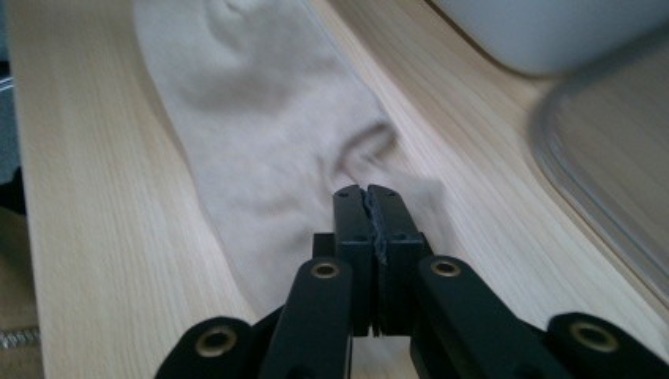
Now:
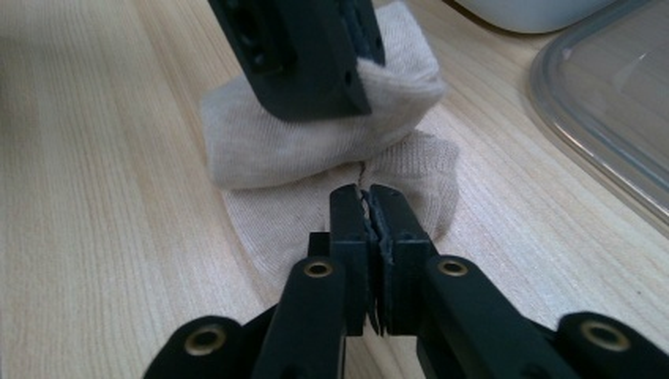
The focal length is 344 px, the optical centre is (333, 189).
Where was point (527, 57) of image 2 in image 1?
[530, 98]
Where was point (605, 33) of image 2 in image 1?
[604, 80]
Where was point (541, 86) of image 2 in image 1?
[539, 131]
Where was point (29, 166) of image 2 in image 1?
[57, 175]
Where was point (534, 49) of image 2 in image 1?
[536, 91]
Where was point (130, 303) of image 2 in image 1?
[156, 316]
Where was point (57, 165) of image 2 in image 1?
[83, 176]
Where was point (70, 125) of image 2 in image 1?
[93, 136]
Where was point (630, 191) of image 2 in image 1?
[606, 241]
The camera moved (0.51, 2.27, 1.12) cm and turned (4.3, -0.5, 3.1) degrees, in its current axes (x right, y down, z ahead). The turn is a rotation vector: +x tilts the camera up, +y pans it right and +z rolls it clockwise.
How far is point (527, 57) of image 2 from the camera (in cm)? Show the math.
Match in image 1: (530, 98)
Lens distortion: small
With the camera's turn undone = (530, 98) rotated by (-4.3, 0.5, -3.1) degrees = (526, 114)
Parallax in y = 114 - 57 = 57 px
Pixels from centre = 114 - 189 = -75 px
Depth = (focal length * move down - pixels from centre * move ahead) / parallax = (344 * 2.27 - (-75) * 1.12) / 57 = (780.88 - (-84)) / 57 = 864.88 / 57 = 15.2 cm
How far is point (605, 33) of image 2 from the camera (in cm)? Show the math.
Match in image 1: (604, 80)
Lens distortion: small
With the camera's turn undone = (604, 80) rotated by (-4.3, 0.5, -3.1) degrees = (597, 93)
Parallax in y = 93 - 33 = 60 px
Pixels from centre = 93 - 189 = -96 px
Depth = (focal length * move down - pixels from centre * move ahead) / parallax = (344 * 2.27 - (-96) * 1.12) / 60 = (780.88 - (-107.52)) / 60 = 888.4 / 60 = 14.8 cm
